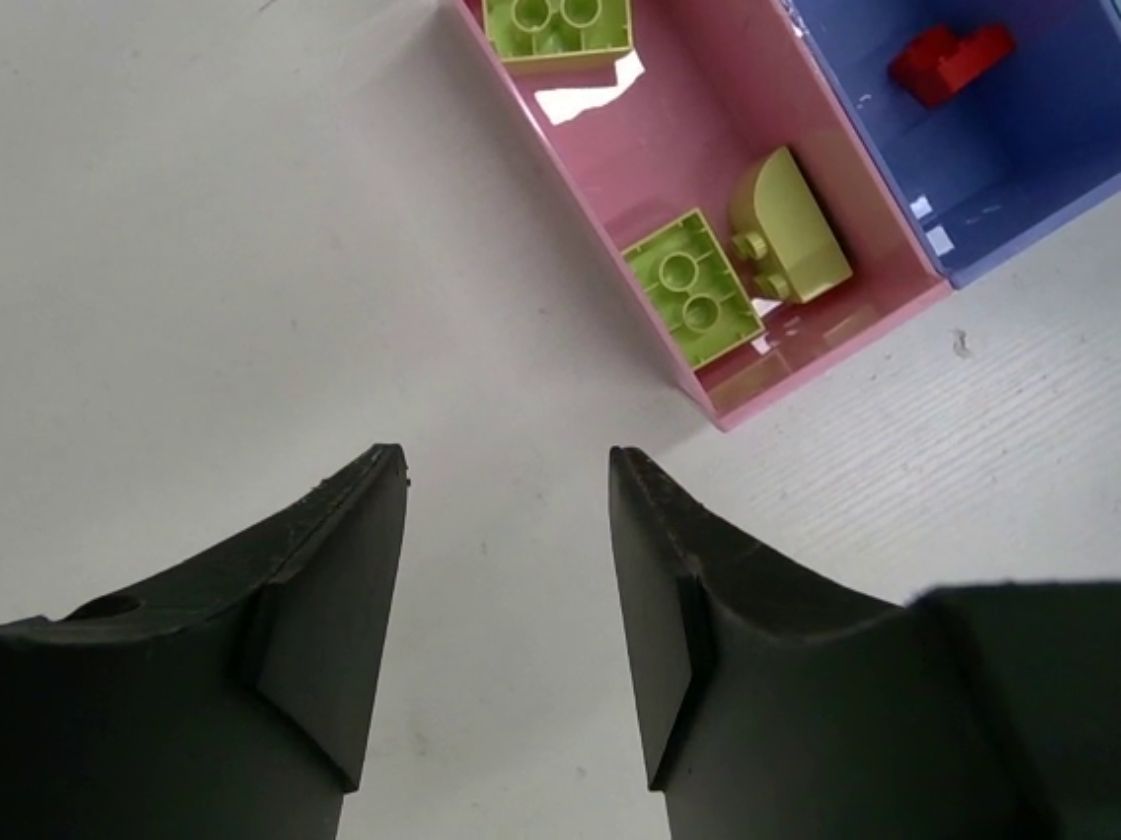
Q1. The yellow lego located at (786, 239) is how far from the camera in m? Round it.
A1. 0.25

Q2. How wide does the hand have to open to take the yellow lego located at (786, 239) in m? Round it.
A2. 0.03

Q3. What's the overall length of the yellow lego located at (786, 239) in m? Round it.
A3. 0.05

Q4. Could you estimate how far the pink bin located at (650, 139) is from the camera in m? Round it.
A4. 0.27

